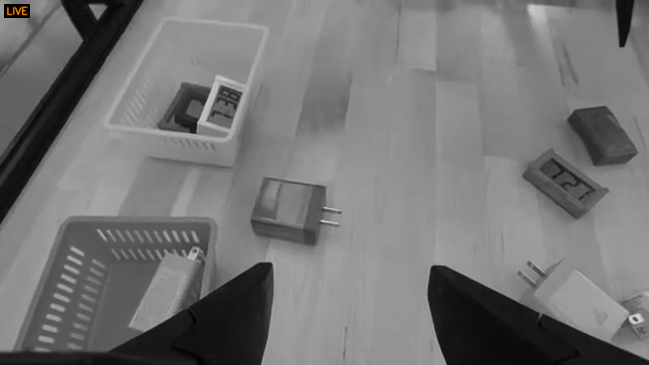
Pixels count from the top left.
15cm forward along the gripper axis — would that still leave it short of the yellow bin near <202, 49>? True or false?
True.
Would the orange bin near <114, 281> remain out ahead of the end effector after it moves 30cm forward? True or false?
False.
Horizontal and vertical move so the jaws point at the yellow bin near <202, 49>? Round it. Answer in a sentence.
Move 13cm left and 8cm up.
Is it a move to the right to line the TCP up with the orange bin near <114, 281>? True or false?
False.
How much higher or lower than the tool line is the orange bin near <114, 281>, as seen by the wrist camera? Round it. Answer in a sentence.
Go 10cm down.
